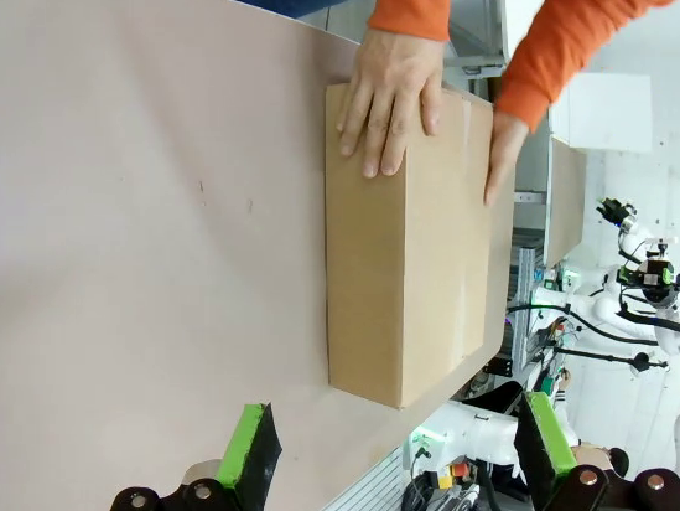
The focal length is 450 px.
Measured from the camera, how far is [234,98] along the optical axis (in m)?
0.375

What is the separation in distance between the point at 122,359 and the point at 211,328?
90mm

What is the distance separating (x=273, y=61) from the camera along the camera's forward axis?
0.404 m

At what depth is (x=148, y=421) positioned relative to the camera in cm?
33.5

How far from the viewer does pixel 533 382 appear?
1.932 m

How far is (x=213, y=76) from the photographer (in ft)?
1.163

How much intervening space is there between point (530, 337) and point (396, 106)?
1.820m

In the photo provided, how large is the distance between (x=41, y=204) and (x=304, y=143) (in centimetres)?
26.7

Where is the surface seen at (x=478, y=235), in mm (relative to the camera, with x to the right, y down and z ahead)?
(184, -28, 581)

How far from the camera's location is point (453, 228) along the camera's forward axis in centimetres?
51.6

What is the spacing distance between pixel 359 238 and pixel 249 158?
142 millimetres

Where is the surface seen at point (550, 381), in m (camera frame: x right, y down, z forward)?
(0.989, 0.589, 1.903)

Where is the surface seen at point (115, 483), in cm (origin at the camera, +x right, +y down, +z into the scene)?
(-18.9, 18.6, 30.9)

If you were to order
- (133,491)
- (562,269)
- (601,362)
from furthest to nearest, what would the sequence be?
(601,362) → (562,269) → (133,491)

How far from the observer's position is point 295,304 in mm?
467

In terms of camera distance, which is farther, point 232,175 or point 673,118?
point 673,118

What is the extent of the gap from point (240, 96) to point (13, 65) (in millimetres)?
205

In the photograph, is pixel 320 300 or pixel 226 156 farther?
pixel 320 300

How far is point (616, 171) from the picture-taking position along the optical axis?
2.851m

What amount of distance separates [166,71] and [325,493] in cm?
52.6

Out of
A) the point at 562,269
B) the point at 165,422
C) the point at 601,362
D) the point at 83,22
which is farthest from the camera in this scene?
the point at 601,362

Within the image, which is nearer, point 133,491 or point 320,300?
point 133,491

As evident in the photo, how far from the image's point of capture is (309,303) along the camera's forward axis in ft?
1.586
